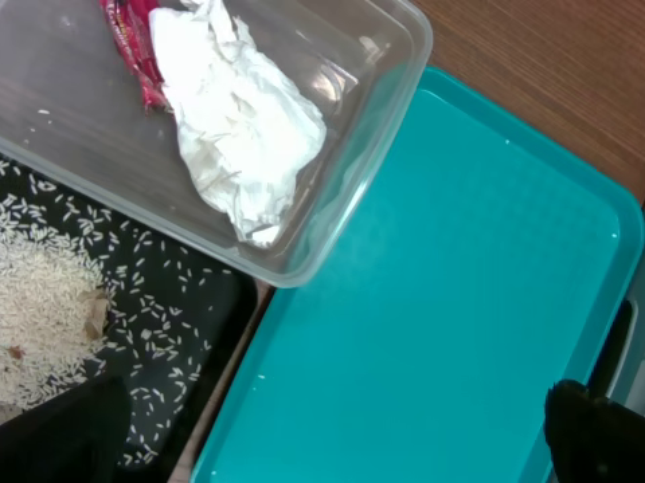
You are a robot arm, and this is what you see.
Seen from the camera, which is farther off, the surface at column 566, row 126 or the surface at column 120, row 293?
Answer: The surface at column 566, row 126 is further away.
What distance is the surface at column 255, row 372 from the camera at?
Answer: The camera is 347 mm from the surface at column 255, row 372.
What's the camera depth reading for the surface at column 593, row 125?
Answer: Looks like 409 mm.
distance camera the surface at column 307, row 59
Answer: It's 344 mm away.
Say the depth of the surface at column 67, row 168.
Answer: Depth: 311 mm.
